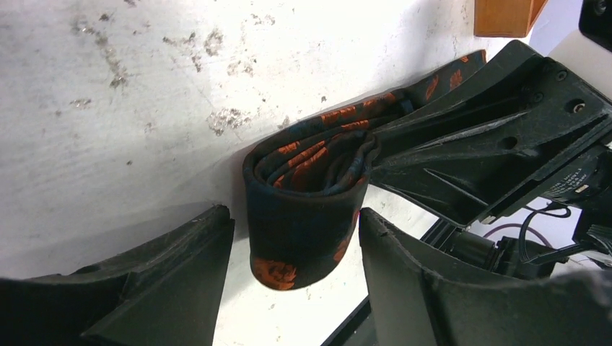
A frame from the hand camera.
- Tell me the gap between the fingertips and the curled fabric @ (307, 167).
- My estimate: 1.0 inches.
